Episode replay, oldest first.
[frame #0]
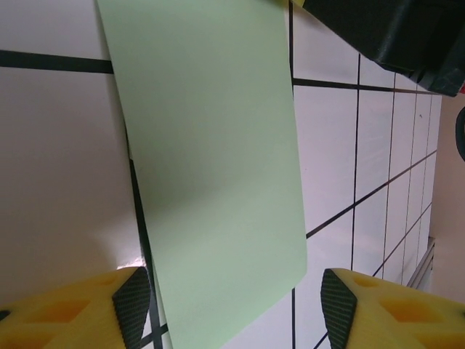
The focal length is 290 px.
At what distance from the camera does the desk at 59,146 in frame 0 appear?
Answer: 3.2 inches
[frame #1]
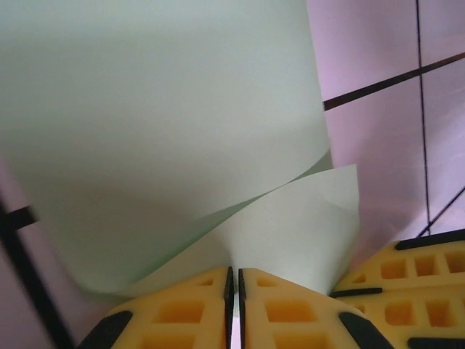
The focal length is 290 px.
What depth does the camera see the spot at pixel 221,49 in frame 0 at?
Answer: 4.8 inches
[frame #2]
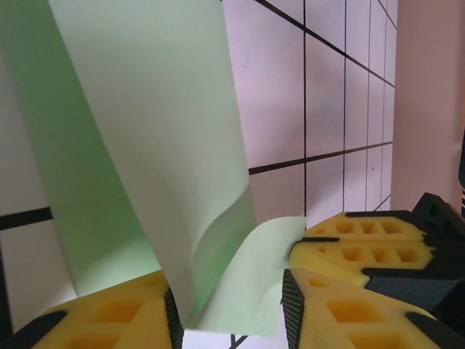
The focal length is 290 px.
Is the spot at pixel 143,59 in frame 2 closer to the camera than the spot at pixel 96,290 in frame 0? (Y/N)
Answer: N
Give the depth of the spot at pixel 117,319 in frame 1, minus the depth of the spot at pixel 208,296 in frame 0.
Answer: -2.8 inches
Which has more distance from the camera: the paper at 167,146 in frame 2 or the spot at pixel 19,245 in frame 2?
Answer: the paper at 167,146 in frame 2
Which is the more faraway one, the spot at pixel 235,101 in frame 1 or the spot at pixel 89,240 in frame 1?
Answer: the spot at pixel 235,101 in frame 1
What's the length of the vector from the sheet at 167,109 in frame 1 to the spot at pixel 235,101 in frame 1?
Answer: 0.9 inches
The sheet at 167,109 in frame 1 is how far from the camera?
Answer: 3.1 inches
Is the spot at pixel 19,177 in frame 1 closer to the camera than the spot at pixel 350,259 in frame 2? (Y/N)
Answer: Y
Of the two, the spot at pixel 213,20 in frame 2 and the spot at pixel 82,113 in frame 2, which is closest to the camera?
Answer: the spot at pixel 82,113 in frame 2
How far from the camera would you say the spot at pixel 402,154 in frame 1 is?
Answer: 6.3 inches
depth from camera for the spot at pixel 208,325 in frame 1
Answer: 2.3 inches
